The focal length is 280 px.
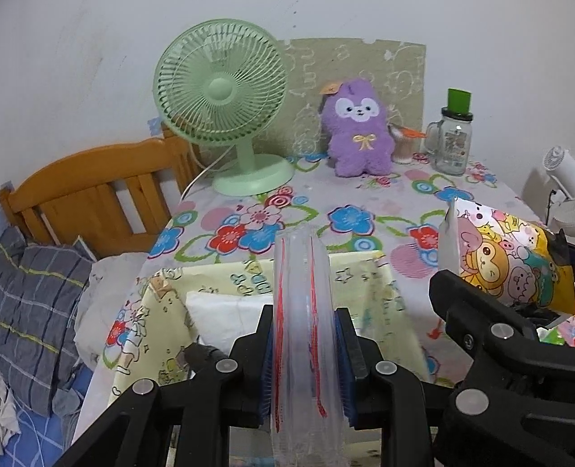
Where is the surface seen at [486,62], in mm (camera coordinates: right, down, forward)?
(496, -445, 469)

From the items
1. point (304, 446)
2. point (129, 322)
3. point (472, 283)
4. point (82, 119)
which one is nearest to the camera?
point (304, 446)

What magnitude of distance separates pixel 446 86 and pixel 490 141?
0.716ft

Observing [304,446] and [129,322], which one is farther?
[129,322]

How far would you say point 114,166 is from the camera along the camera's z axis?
2.077 ft

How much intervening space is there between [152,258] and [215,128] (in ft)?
0.739

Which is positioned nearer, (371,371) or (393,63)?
(371,371)

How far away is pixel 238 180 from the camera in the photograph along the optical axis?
0.531 meters

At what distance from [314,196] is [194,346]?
34.1 centimetres

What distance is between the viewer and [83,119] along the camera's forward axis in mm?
568

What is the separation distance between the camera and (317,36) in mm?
491

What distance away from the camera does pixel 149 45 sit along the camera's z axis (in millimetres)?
480

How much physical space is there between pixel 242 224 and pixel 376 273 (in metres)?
0.281

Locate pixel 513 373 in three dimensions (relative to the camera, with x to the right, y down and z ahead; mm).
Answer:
(54, 33, 44)

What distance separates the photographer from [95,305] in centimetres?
43.1

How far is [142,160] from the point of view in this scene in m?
0.626

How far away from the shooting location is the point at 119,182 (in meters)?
0.684

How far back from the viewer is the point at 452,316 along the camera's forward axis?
0.080m

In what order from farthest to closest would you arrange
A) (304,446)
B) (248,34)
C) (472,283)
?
(248,34) → (472,283) → (304,446)

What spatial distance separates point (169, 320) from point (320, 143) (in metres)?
0.547

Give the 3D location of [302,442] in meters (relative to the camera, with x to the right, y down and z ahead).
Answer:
(0.003, 0.061, 0.064)

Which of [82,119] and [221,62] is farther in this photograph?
[82,119]
